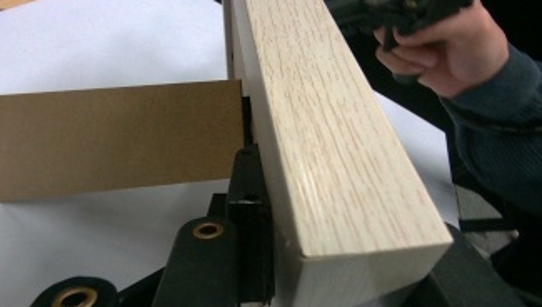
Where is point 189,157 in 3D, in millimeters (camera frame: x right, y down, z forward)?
(-41, 2, 182)

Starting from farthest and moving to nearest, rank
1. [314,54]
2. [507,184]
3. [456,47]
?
[507,184] > [456,47] > [314,54]

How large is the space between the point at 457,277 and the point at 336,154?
0.097ft

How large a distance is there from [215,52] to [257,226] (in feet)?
1.272

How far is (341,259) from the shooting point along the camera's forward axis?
0.180ft

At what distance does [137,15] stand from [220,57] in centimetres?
10.5

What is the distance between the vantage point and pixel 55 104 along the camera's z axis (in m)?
0.176

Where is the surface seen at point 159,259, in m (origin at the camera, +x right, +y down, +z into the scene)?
(-0.071, 0.068, 0.228)

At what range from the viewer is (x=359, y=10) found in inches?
8.77

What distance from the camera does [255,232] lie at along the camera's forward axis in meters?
0.077

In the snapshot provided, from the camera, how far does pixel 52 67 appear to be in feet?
0.996

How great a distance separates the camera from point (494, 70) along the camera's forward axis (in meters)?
0.285

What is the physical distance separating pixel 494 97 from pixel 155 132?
10.69 inches

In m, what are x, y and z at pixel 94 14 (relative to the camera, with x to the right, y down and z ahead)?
(-0.188, -0.148, 0.383)

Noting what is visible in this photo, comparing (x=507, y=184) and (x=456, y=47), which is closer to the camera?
(x=456, y=47)

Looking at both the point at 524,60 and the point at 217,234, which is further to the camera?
the point at 524,60

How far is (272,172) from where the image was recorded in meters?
0.077

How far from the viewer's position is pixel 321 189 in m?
0.063

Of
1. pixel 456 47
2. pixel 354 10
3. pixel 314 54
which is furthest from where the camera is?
pixel 456 47

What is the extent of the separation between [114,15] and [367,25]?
29.5 centimetres

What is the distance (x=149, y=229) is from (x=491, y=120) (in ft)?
0.970

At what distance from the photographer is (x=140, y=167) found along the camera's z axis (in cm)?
18.5
